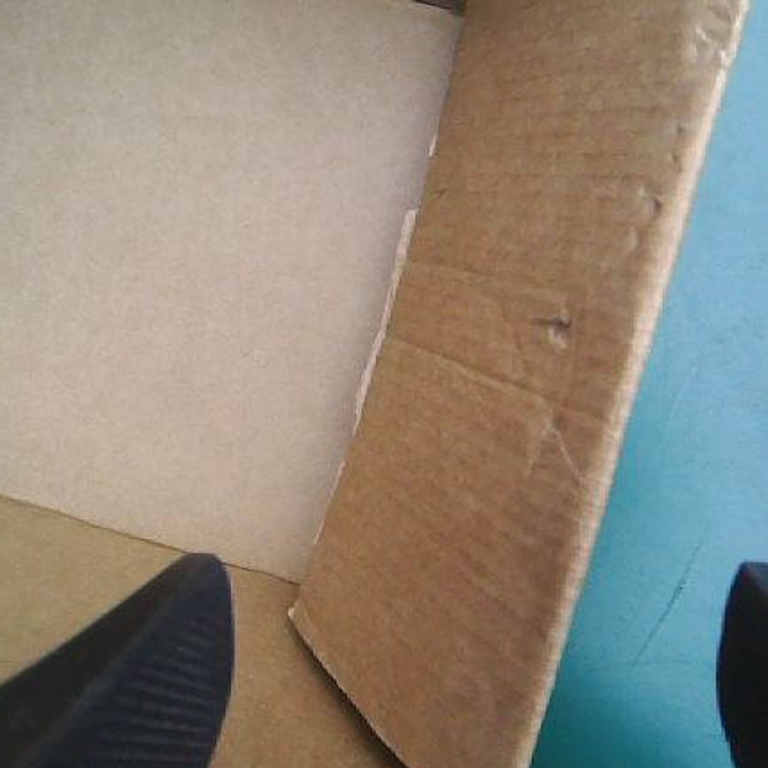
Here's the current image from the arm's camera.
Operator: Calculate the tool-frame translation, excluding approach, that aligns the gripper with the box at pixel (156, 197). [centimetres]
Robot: 9.5cm left and 3.3cm up
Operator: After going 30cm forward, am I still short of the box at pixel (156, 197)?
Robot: No
